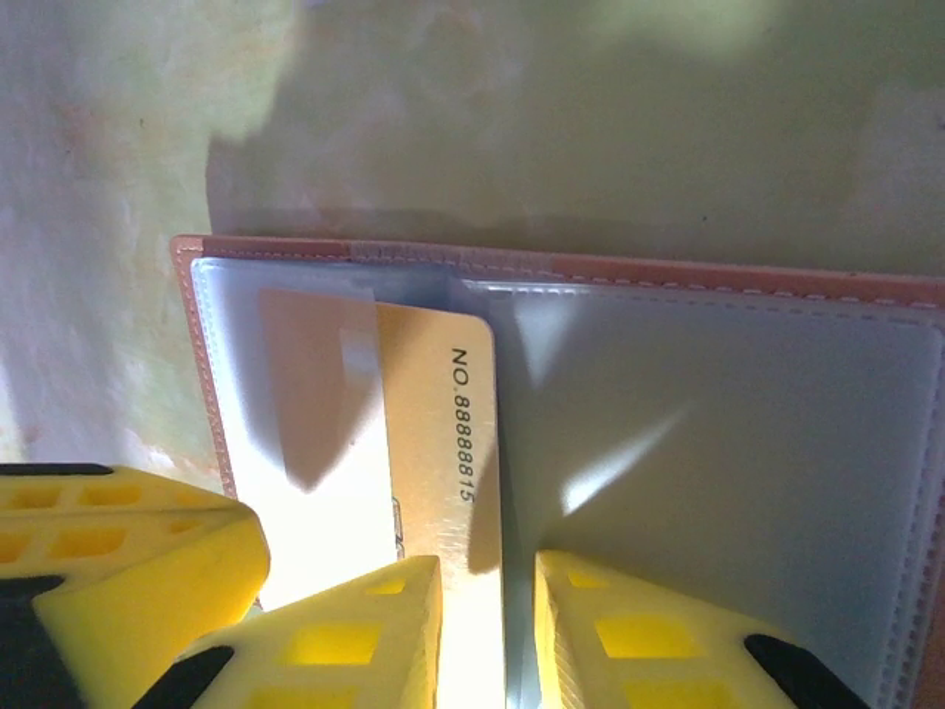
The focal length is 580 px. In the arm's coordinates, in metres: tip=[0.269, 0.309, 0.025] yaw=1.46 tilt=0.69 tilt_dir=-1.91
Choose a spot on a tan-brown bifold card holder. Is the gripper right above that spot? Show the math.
Tan-brown bifold card holder: pixel (724, 432)
Going straight down, the gripper lands at: (509, 562)
Offset right in the image ≈ 0.031 m
Offset up in the image ≈ 0.030 m
Image right, in the arm's axes = (cos(yaw), sin(yaw)) = (cos(1.46), sin(1.46)) = (0.111, 0.994)
Image up, in the arm's axes = (-sin(yaw), cos(yaw)) = (-0.994, 0.111)
Move = offset right × image right + offset up × image up = 0.031 × (0.111, 0.994) + 0.030 × (-0.994, 0.111) = (-0.026, 0.034) m
Goal = tip + move = (0.269, 0.309) + (-0.026, 0.034) = (0.243, 0.343) m
Length of the move = √((-0.026)² + 0.034²) = 0.043 m
Lined up (within 0.02 m)? 0.043 ≥ 0.02, so no
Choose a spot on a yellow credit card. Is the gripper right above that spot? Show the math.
Yellow credit card: pixel (428, 361)
Going straight down, the gripper lands at: (509, 562)
Offset right in the image ≈ -0.011 m
Offset up in the image ≈ 0.035 m
Image right, in the arm's axes = (cos(yaw), sin(yaw)) = (cos(1.46), sin(1.46)) = (0.111, 0.994)
Image up, in the arm's axes = (-sin(yaw), cos(yaw)) = (-0.994, 0.111)
Move = offset right × image right + offset up × image up = -0.011 × (0.111, 0.994) + 0.035 × (-0.994, 0.111) = (-0.036, -0.007) m
Goal = tip + move = (0.269, 0.309) + (-0.036, -0.007) = (0.233, 0.302) m
Length of the move = √((-0.036)² + (-0.007)²) = 0.037 m
Lined up (within 0.02 m)? 0.037 ≥ 0.02, so no
